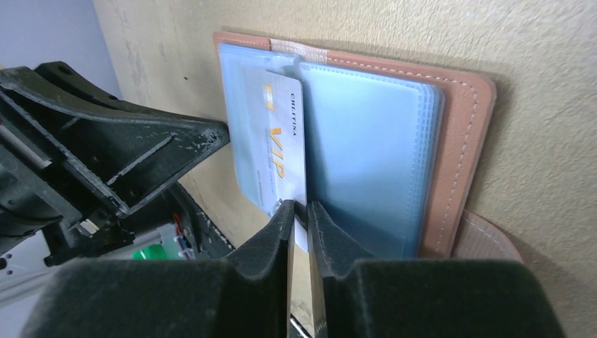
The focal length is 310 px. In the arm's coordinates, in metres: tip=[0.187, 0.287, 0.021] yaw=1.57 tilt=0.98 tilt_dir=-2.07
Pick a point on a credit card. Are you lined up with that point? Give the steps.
Credit card: pixel (272, 91)
Where the gripper would land, going straight down: (300, 205)
Offset right in the image: about -0.020 m
Offset up in the image: about 0.051 m
Image right, in the arm's axes = (cos(yaw), sin(yaw)) = (cos(1.57), sin(1.57)) = (0.001, 1.000)
Image up, in the arm's axes = (-sin(yaw), cos(yaw)) = (-1.000, 0.001)
Move = offset right * image right + offset up * image up = -0.020 * (0.001, 1.000) + 0.051 * (-1.000, 0.001) = (-0.051, -0.020) m
Goal = tip + move = (0.187, 0.287) + (-0.051, -0.020) = (0.136, 0.267) m
Distance to move = sqrt((-0.051)^2 + (-0.020)^2) = 0.055 m
Lined up (within 0.02 m)? 0.055 >= 0.02, so no
